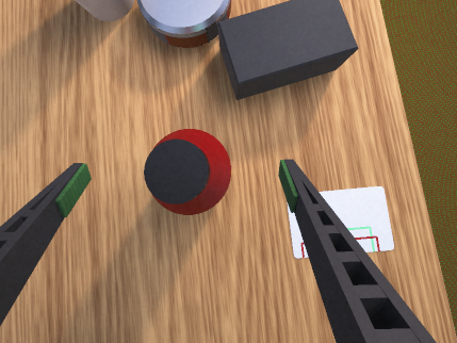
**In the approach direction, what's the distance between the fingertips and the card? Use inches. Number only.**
2.9

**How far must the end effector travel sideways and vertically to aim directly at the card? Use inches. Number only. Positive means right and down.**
+5.4, +4.3

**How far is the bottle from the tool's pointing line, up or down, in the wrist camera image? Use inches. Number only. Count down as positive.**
+0.3

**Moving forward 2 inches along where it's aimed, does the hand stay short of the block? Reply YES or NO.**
YES

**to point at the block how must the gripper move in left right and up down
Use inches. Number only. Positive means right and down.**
+2.7, -1.1

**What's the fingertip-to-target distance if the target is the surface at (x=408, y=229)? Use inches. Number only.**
8.8

